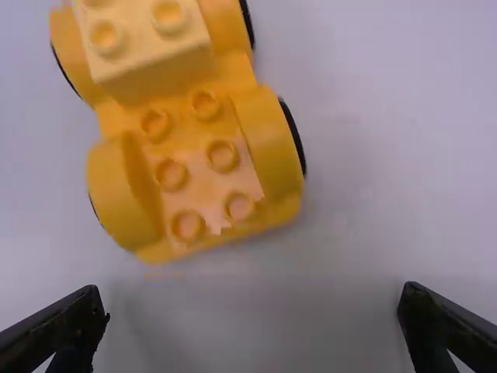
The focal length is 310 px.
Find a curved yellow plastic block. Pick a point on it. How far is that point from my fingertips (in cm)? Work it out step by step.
Where the fingertips would meet: at (251, 301), depth ~ 9.5 cm
Curved yellow plastic block: at (194, 170), depth ~ 9.0 cm
Ahead = object depth - fingertip depth = 9.0 - 9.5 = -0.5 cm
Right of the fingertips ~ -1.7 cm
Down from the fingertips ~ -4.1 cm
Distance = sqrt(ahead**2 + right**2 + down**2) = sqrt((-0.5)**2 + (-1.7)**2 + (-4.1)**2) = 4.5 cm
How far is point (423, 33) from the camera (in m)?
0.11
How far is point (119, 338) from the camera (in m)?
0.10
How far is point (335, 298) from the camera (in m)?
0.10
